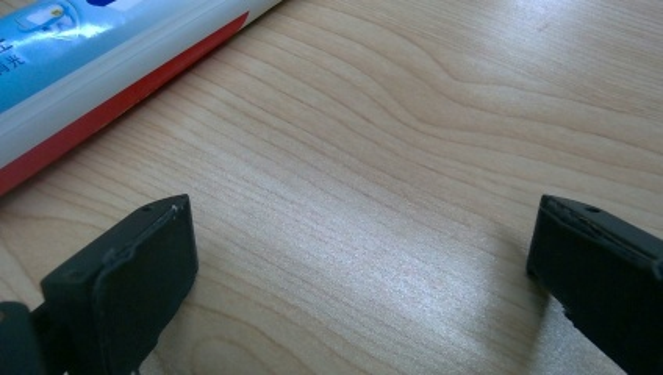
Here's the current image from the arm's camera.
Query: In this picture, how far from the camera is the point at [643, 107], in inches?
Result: Approximately 4.9 inches
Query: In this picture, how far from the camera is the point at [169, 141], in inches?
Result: Approximately 4.6 inches
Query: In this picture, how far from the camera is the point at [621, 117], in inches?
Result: Approximately 4.8 inches
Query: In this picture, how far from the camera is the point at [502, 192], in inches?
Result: Approximately 4.3 inches
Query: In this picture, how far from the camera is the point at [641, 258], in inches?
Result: Approximately 2.1 inches
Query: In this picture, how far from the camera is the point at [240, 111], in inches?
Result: Approximately 4.8 inches
